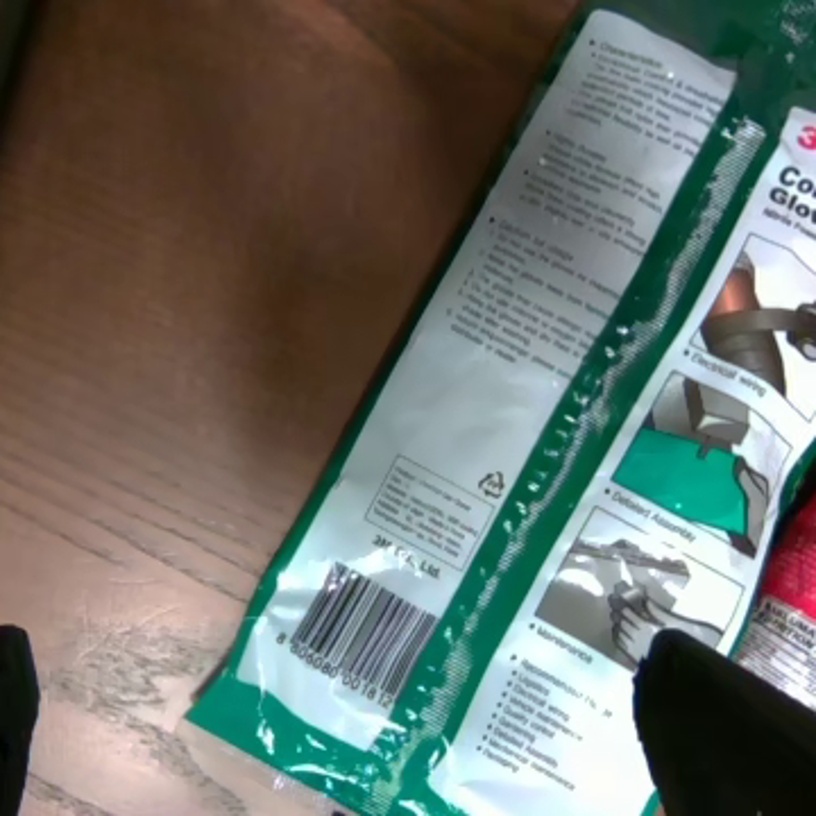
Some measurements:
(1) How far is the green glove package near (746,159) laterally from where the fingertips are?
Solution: Maybe 12.8 centimeters right.
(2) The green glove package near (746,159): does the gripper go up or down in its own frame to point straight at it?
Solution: Move up.
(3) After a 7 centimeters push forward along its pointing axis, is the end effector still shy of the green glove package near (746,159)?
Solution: Yes.
